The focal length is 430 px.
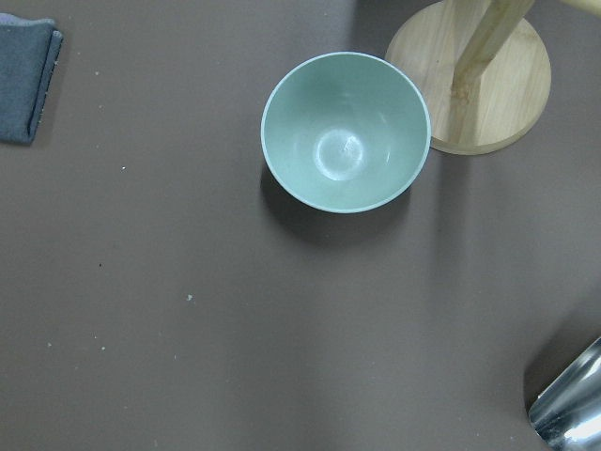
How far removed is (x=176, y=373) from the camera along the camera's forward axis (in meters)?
0.378

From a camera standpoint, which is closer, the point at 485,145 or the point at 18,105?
the point at 485,145

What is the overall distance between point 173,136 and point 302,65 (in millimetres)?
143

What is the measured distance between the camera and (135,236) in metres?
0.399

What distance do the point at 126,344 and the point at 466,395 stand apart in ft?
0.968

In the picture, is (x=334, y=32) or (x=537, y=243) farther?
(x=334, y=32)

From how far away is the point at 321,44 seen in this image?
41.8cm

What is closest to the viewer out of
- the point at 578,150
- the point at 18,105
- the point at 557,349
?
the point at 557,349

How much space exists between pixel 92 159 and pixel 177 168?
83mm

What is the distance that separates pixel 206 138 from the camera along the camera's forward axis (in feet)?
1.345

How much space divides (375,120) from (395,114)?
2.1cm

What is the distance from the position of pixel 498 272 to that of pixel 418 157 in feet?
0.416

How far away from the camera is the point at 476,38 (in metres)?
0.334

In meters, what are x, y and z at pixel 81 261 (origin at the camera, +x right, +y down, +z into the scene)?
(-0.202, 0.034, 0.398)

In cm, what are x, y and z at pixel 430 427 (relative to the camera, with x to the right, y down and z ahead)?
(10.6, 16.8, 35.9)

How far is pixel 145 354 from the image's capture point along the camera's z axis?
0.382 m

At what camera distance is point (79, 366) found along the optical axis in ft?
1.258

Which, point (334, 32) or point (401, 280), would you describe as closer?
point (401, 280)

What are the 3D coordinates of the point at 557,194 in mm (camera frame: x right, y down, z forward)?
(226, -27, 383)

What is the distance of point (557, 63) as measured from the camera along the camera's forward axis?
15.81 inches

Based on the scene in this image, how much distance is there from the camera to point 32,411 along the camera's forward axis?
0.380 meters

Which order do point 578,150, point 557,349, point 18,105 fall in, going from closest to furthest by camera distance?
point 557,349 → point 578,150 → point 18,105

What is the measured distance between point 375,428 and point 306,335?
94mm
